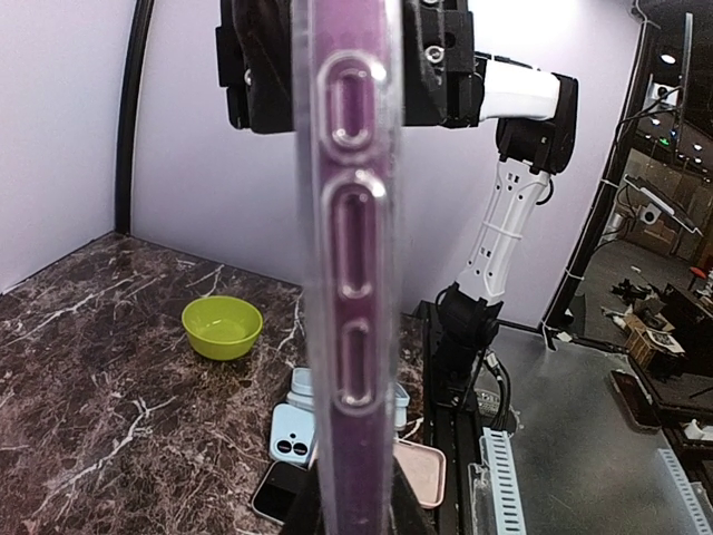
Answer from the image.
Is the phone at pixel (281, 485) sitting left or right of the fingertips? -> left
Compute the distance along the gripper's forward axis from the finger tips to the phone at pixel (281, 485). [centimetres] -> 16 cm
